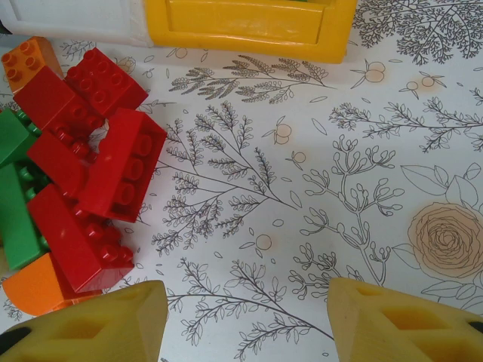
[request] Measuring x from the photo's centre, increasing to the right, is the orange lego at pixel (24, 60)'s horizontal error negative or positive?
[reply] negative
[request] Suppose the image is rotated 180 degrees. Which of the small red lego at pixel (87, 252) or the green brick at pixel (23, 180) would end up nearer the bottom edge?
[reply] the green brick
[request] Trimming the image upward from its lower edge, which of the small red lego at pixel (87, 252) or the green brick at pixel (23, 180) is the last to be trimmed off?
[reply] the green brick
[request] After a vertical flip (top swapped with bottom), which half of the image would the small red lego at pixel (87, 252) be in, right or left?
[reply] left
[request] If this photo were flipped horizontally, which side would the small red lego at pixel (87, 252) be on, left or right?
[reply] right
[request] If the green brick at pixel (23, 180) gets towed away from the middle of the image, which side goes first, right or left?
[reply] left
